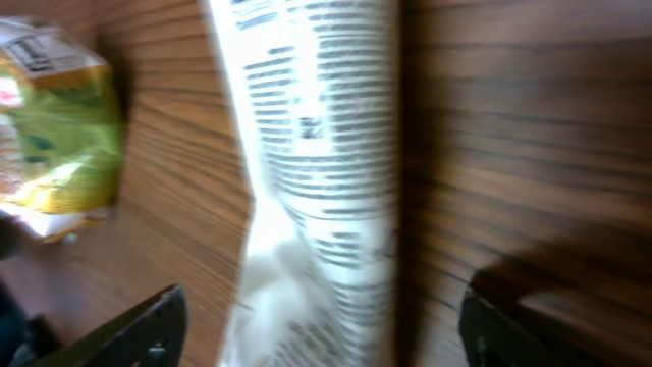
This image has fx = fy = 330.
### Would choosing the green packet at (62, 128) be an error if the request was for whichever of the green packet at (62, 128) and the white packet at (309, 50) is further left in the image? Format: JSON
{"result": "no"}

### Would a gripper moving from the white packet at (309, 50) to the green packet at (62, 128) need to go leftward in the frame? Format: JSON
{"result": "yes"}

